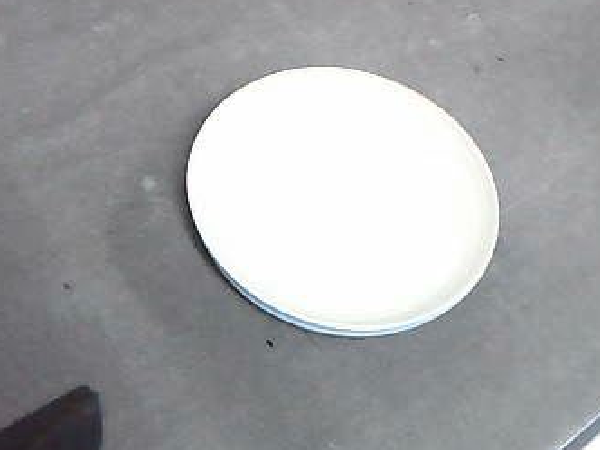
The camera is separated from the white plate by 54 centimeters.
Measured across, the white plate comes to 21 centimeters.
